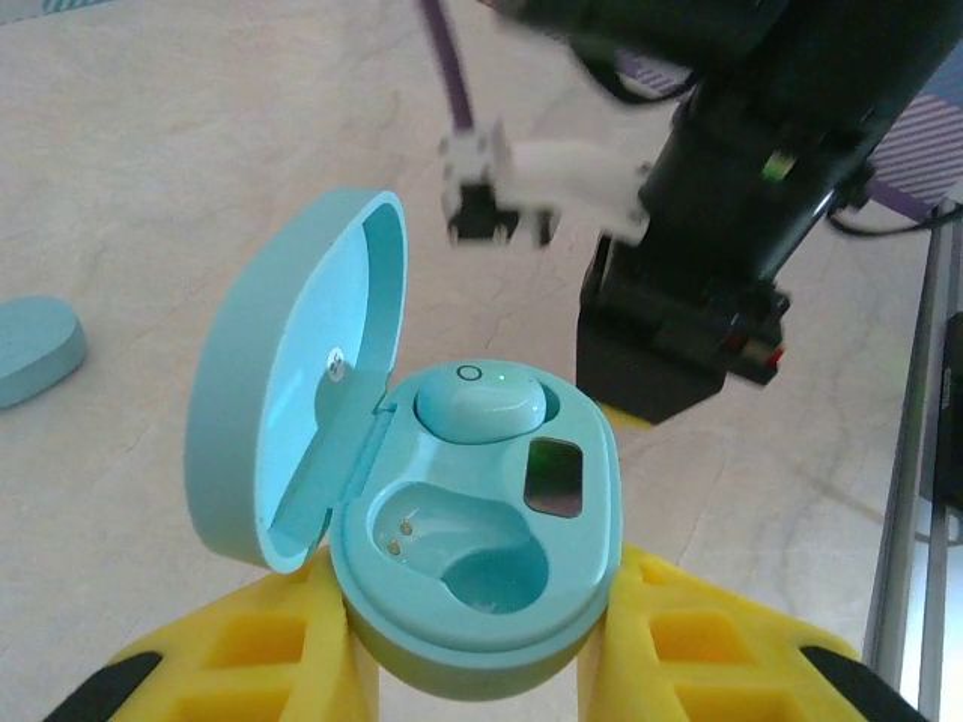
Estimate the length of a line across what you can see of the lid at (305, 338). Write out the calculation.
Real size: about 5.0 cm
Edges: (220, 554), (365, 191)
Apparent size = sqrt((365 - 220)^2 + (554 - 191)^2) = 391 px
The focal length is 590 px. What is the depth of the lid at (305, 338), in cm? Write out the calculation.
Depth = focal length * real size / apparent size = 590 * 5.0 / 391 = 7.5 cm
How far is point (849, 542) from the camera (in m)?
0.32
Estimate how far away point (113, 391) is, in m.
0.28
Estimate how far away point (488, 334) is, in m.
0.36
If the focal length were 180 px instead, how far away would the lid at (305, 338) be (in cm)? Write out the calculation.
Depth = focal length * real size / apparent size = 180 * 5.0 / 391 = 2.3 cm
